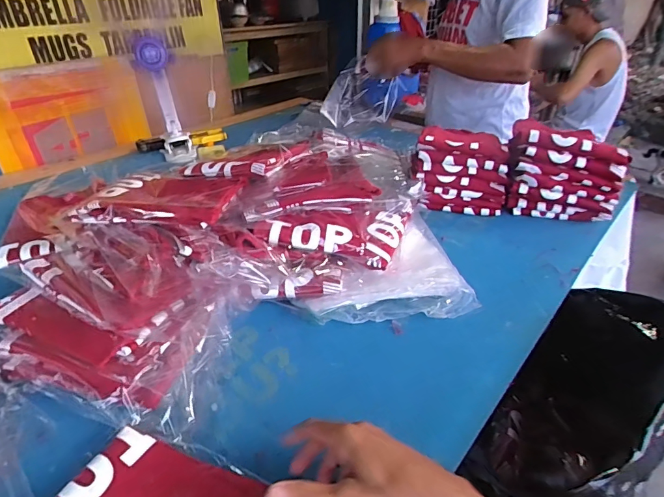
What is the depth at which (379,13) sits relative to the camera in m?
2.098

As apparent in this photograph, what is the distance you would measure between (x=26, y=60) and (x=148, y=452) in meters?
1.199

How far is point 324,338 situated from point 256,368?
103mm

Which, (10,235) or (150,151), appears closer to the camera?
(10,235)

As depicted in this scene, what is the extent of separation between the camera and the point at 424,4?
2362 mm

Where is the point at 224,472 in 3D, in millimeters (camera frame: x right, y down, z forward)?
(-108, 226, 411)

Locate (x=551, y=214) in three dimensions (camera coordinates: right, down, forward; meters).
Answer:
(0.455, -0.070, 0.848)

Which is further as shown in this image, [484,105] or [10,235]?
[484,105]

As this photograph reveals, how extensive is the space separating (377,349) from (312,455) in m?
0.187

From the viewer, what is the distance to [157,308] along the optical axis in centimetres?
51.9

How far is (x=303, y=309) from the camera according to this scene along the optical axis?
0.623m

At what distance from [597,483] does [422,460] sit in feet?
0.573

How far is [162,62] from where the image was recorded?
38.51 inches

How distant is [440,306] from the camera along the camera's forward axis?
2.005ft

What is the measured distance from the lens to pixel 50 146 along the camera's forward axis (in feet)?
3.908

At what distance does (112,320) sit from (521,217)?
77.6cm

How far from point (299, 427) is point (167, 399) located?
0.182 m

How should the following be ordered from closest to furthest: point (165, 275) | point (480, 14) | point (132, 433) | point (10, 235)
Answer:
point (132, 433)
point (165, 275)
point (10, 235)
point (480, 14)

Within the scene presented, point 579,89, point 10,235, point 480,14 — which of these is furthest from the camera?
point 579,89

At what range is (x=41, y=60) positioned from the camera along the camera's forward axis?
114.6 centimetres

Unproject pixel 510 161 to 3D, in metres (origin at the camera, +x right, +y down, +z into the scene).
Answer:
(0.351, -0.171, 0.806)

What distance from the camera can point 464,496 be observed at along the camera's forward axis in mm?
331

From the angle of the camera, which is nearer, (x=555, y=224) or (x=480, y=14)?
(x=555, y=224)
